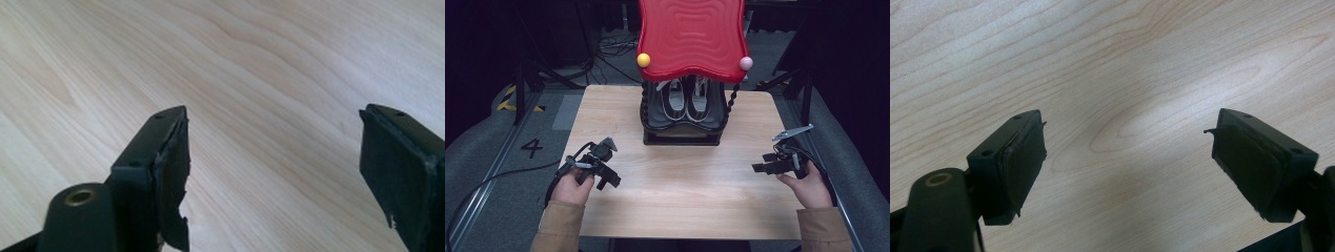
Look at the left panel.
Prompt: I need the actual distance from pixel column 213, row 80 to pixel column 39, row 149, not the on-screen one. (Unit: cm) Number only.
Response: 13.0

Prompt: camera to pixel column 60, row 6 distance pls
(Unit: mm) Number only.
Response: 262

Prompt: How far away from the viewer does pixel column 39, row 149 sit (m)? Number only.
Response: 0.241

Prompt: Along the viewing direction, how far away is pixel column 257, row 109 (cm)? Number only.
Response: 21.4

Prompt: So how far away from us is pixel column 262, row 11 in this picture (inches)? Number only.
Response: 8.9

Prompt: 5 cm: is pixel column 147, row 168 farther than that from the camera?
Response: Yes.

